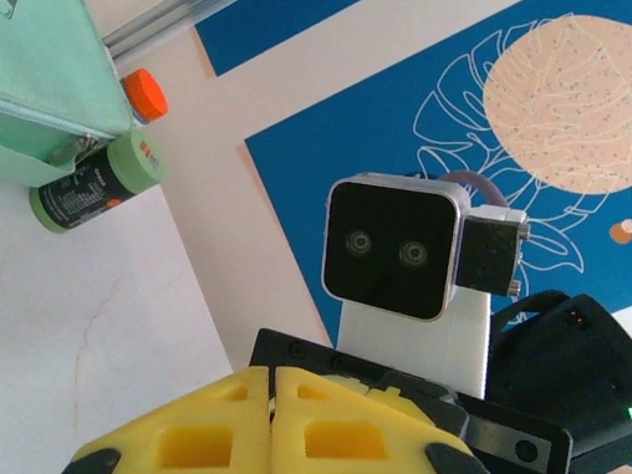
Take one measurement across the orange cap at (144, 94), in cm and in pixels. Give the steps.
Physical size: about 5.0 cm
Opposite edges: (132, 72), (158, 118)
Size in the image = sqrt((158 - 132)^2 + (118 - 72)^2) = 53 px
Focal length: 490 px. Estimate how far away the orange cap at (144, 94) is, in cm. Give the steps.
Depth = focal length * physical size / size in the image = 490 * 5.0 / 53 = 46.2 cm
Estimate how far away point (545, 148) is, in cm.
64.2
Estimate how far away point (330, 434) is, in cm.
7.1
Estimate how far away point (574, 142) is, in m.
0.635
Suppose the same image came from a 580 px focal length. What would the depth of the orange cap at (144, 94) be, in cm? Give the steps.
Depth = focal length * physical size / size in the image = 580 * 5.0 / 53 = 54.7 cm
